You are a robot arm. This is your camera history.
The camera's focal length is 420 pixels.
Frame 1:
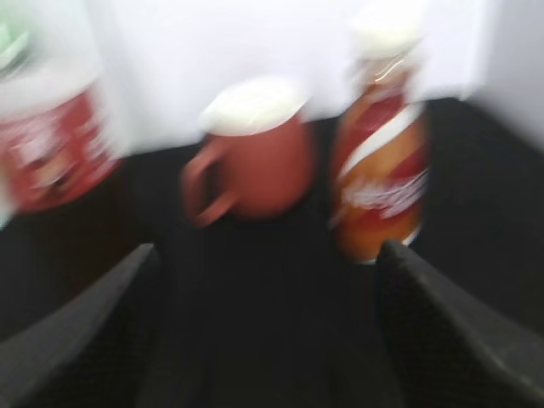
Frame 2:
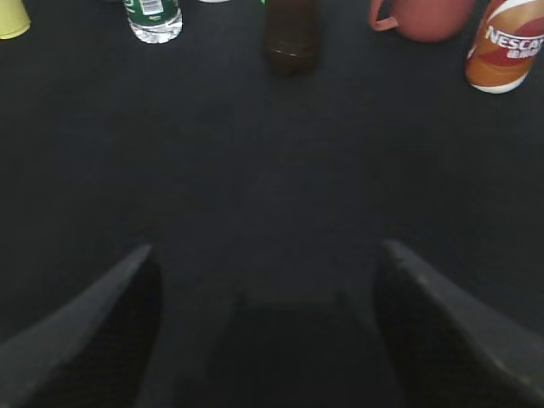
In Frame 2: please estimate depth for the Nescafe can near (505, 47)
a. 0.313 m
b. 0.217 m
a. 0.313 m

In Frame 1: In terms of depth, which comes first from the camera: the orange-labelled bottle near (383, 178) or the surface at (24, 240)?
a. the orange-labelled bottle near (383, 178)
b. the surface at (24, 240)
a. the orange-labelled bottle near (383, 178)

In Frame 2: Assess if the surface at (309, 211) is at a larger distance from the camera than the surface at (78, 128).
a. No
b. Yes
a. No

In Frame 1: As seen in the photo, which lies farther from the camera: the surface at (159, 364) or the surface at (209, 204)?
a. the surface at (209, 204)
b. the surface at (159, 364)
a. the surface at (209, 204)

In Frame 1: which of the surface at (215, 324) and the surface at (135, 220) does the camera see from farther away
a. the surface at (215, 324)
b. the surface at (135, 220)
b. the surface at (135, 220)

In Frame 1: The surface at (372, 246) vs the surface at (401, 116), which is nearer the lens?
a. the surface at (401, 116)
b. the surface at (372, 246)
a. the surface at (401, 116)

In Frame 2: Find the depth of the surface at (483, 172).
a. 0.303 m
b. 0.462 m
a. 0.303 m

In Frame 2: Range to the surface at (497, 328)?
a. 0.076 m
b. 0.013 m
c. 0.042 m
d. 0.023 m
a. 0.076 m

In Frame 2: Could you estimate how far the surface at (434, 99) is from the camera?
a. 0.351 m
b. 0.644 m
a. 0.351 m

